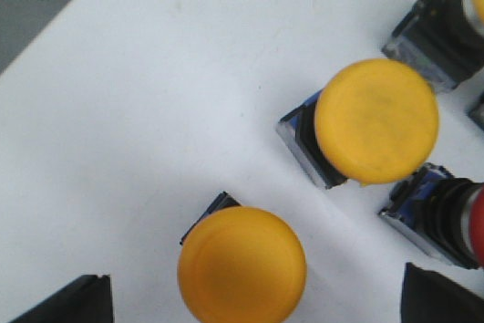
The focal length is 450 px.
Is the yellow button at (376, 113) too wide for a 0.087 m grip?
No.
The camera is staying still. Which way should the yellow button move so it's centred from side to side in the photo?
Left.
